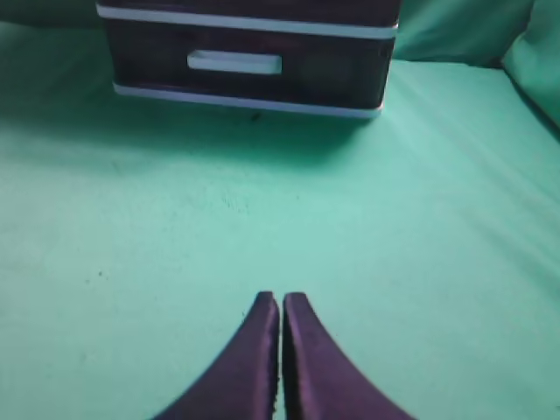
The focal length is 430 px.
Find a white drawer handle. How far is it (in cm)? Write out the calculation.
Position in the image: (201, 59)
Edges: (187, 59), (281, 65)
Size in the image = sqrt((281 - 187)^2 + (65 - 59)^2) = 94 px
Actual size ≈ 10.1 cm
Distance from the camera = focal length * actual size / size in the image = 430 * 10.1 / 94 = 46.2 cm
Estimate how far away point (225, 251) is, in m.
0.323
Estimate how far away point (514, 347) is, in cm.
26.2
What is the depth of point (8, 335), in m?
0.262
